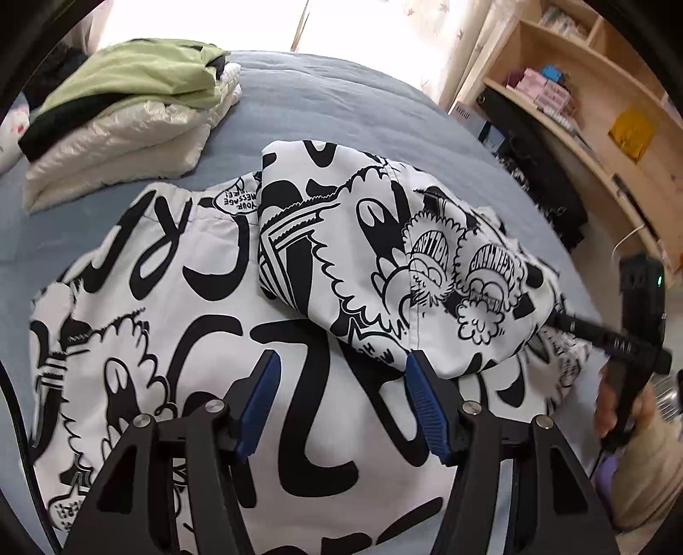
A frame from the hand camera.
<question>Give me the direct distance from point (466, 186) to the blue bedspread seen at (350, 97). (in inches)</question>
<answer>It comes to 12.9 inches.</answer>
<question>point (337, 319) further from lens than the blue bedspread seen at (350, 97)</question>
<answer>No</answer>
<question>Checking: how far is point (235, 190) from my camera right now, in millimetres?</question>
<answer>It's about 221 millimetres away.</answer>
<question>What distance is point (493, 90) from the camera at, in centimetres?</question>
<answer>Its depth is about 79.5 centimetres.</answer>
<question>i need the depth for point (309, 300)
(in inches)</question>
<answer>6.2 inches, roughly.</answer>
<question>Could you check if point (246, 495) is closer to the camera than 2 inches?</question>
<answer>No</answer>
